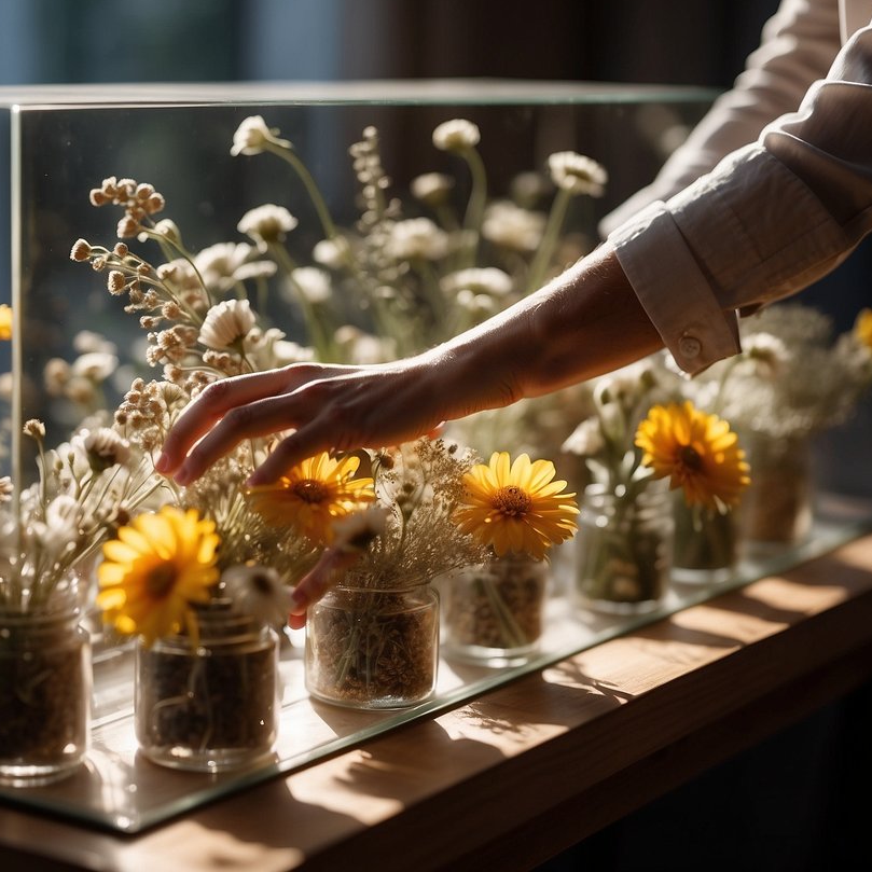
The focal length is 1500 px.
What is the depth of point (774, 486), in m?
1.581
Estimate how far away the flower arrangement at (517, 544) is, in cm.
109.6
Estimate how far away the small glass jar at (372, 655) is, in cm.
105.2
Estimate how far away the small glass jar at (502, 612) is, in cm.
119.5
